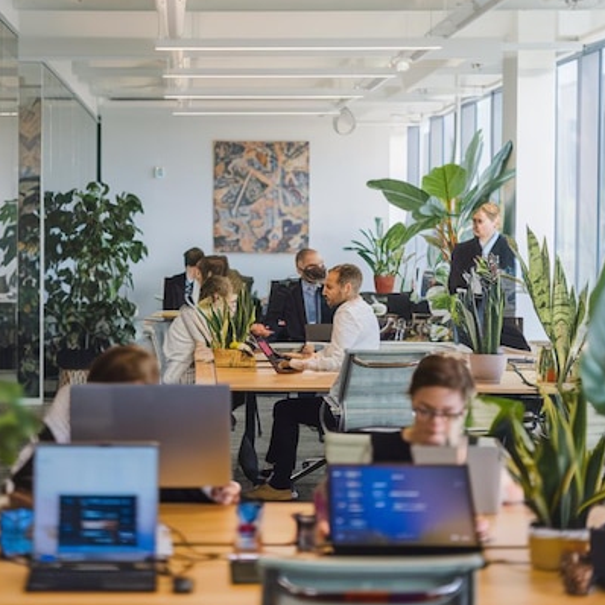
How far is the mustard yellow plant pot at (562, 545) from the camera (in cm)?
316.2
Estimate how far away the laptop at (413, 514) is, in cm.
309.0
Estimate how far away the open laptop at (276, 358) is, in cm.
718.4
